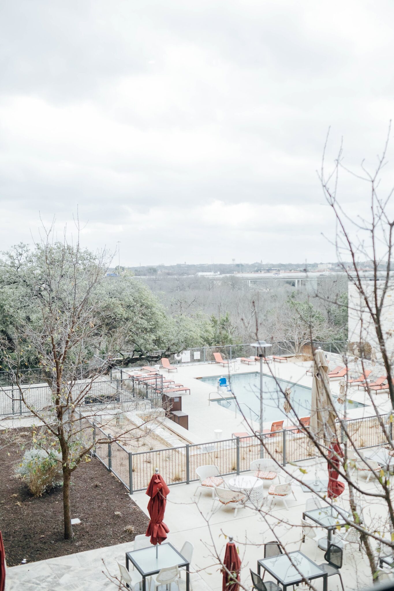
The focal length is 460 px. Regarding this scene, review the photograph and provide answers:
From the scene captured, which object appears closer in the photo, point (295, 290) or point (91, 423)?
point (91, 423)

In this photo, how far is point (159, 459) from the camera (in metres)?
12.8

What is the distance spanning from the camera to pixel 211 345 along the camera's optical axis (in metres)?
33.4

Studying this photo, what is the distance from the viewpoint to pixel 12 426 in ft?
50.3

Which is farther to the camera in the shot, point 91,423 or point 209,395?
point 209,395

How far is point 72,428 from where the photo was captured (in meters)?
8.61

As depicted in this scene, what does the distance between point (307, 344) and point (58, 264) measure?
1899 cm

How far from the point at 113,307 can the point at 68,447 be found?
47.2 ft

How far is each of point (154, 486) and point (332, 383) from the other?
17.0 m

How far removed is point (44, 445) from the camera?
35.2 feet

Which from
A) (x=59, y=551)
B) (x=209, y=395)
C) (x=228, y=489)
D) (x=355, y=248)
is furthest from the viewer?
(x=209, y=395)

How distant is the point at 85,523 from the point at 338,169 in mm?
8509

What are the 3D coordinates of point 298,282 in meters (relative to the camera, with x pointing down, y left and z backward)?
(-1.29, -9.99, -44.81)

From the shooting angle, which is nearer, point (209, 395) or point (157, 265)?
point (209, 395)

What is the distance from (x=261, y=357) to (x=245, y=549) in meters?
4.77

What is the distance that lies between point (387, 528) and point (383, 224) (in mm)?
5202

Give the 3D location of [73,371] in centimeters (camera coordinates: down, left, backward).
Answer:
(153, 249, -918)

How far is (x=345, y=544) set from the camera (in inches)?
302

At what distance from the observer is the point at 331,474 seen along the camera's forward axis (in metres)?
8.28

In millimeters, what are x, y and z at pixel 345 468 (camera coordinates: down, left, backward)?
(1307, -1119, -3436)

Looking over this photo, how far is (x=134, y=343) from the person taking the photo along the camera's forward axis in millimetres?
24875

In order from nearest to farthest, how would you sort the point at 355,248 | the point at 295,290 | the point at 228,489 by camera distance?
the point at 355,248
the point at 228,489
the point at 295,290

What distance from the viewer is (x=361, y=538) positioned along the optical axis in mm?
3648
